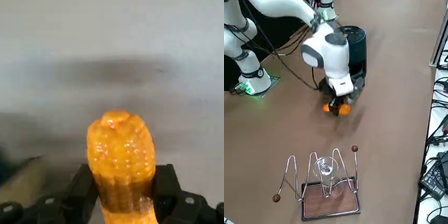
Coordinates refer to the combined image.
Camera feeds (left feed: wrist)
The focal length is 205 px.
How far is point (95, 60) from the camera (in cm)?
23.8
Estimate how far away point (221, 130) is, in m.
0.247
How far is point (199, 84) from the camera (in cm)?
23.6
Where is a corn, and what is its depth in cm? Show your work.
Pixel: (123, 159)
Opposite edges: (92, 174), (155, 170)
Span in pixels = √((155 - 92)² + (174 - 170)²) = 63 px
Actual span ≈ 3.8 cm
Depth = focal length × actual span / span in pixels = 205 × 3.8 / 63 = 12.4 cm
